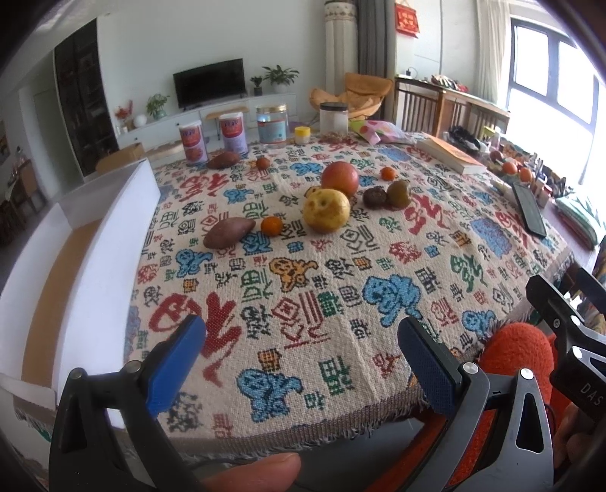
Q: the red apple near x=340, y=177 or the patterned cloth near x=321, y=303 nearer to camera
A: The patterned cloth
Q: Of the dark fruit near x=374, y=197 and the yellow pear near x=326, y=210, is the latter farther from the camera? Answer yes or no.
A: No
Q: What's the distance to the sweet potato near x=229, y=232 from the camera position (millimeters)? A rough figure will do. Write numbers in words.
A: Three hundred fourteen millimetres
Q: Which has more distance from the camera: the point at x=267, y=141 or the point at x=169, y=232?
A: The point at x=267, y=141
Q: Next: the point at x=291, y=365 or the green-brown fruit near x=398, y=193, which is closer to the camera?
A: The point at x=291, y=365
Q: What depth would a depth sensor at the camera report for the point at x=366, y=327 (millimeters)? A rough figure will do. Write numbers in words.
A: Two hundred thirty-two millimetres
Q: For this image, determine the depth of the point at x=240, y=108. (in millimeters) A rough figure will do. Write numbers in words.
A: Two thousand two hundred forty-one millimetres
